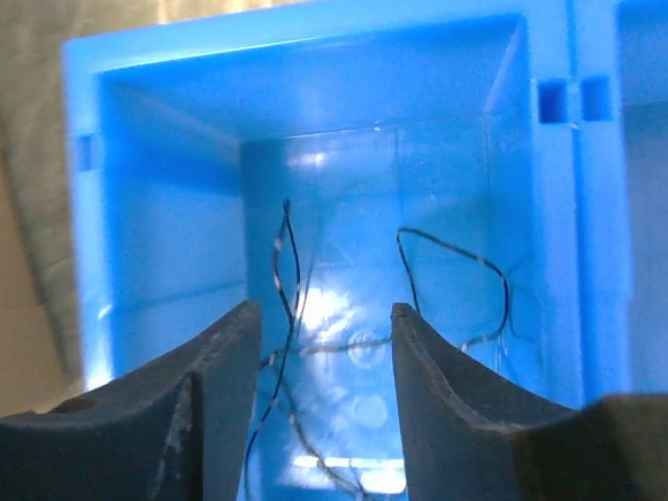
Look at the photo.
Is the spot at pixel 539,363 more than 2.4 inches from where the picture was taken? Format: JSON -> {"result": true}
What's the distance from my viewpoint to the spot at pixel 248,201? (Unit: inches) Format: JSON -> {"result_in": 10.3}
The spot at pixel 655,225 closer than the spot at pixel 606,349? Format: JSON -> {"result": false}
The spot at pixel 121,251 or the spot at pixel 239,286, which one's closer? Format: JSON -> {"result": "spot at pixel 121,251"}
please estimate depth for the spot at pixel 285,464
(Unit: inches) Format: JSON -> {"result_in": 10.4}
